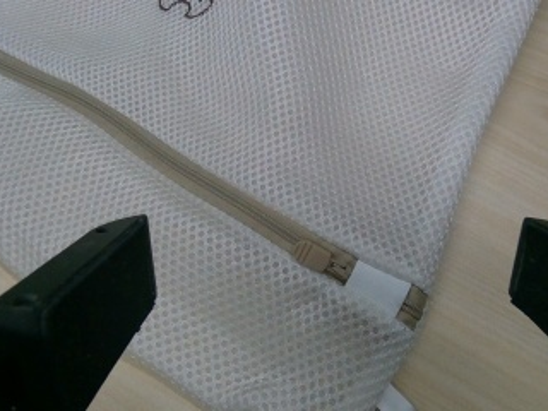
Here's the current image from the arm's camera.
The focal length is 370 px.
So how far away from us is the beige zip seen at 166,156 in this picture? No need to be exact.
Estimated at 20 centimetres.
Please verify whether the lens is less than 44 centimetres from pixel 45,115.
Yes.
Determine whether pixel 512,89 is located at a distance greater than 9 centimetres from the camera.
Yes.
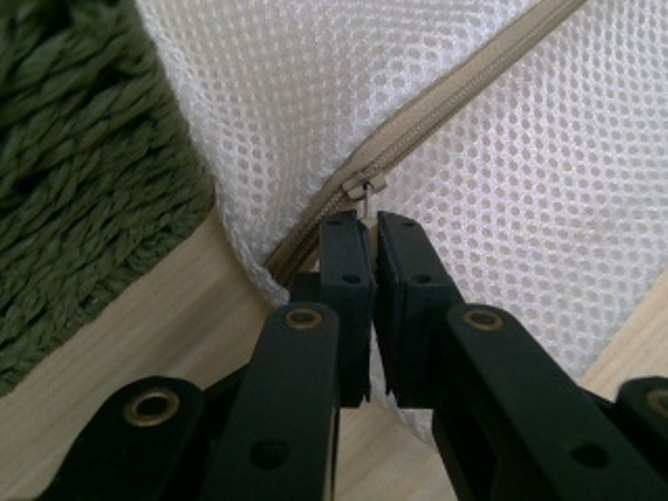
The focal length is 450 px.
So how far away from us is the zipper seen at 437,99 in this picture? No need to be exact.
Estimated at 12 centimetres.
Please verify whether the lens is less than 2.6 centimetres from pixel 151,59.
No.
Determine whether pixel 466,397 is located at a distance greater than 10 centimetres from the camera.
No.
